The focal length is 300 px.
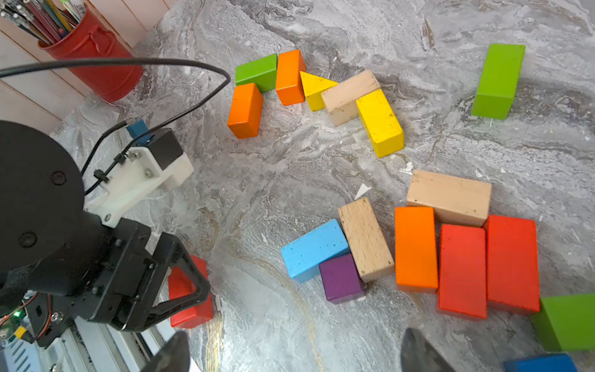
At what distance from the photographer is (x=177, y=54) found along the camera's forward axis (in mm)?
524

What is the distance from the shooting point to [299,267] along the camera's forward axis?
10.19 inches

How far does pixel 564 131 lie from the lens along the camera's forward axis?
0.852 feet

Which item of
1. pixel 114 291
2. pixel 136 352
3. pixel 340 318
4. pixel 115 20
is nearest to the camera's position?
pixel 114 291

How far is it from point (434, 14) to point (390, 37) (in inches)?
2.27

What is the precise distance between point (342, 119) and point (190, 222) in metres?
0.212

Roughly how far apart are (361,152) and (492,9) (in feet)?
0.737

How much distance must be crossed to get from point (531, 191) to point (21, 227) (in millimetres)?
337

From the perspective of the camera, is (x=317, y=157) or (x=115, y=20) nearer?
(x=317, y=157)

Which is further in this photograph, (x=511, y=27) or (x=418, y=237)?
(x=511, y=27)

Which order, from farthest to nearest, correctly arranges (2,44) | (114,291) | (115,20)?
(115,20) > (2,44) > (114,291)

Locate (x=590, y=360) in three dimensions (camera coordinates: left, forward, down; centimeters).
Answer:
(-19.4, 19.7, 10.7)

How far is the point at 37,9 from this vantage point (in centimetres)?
38.2

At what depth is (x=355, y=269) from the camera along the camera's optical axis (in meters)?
0.243

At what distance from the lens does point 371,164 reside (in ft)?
1.012

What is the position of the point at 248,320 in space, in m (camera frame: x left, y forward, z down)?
(0.047, 0.283, 0.119)

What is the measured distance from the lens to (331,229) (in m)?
0.263

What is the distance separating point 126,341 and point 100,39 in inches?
16.57

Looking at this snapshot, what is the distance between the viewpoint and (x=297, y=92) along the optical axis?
360 mm

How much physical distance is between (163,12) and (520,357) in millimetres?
777

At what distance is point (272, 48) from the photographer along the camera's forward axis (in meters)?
0.443

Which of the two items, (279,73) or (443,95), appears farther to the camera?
(279,73)

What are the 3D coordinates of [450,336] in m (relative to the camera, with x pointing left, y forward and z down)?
(-0.117, 0.227, 0.107)
